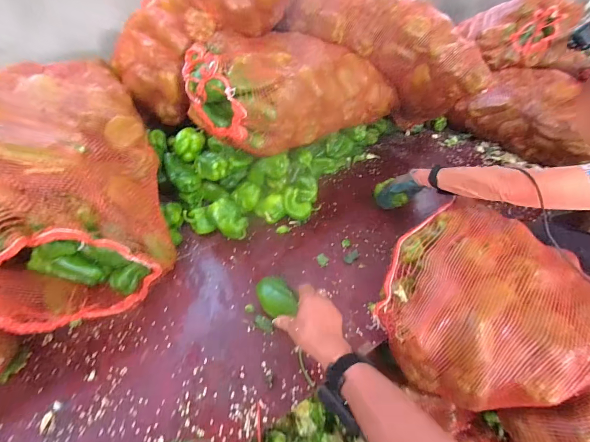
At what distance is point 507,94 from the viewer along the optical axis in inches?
49.90

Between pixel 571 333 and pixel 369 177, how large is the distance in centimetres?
74.7

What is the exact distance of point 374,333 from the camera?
25.69 inches

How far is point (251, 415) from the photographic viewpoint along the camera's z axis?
0.53m

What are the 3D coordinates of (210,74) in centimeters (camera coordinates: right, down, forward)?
(-21.4, -37.1, 74.8)

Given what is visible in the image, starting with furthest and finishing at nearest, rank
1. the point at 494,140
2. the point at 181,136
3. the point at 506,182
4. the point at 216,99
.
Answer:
the point at 494,140, the point at 181,136, the point at 216,99, the point at 506,182

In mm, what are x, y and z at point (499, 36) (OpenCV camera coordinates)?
(862, -774, 1245)

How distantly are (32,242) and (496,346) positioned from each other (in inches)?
34.11

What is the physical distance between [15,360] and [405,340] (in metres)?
0.77

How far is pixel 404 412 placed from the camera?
13.09 inches

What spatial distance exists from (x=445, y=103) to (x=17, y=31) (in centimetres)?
141.7

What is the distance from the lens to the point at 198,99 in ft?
2.62

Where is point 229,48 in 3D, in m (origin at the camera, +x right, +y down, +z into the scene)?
(-0.178, -0.470, 0.808)

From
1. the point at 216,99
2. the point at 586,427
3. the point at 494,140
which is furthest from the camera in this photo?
the point at 494,140

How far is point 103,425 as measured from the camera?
507mm

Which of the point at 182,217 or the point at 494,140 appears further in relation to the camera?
the point at 494,140

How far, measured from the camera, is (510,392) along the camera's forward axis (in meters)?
0.52

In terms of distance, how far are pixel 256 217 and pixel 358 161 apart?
52.4 cm

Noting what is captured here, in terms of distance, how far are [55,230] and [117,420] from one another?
36.1 cm

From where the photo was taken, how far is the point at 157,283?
28.50 inches

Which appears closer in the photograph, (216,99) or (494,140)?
(216,99)

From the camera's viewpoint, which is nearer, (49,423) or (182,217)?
(49,423)

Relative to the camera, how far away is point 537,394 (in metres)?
0.51
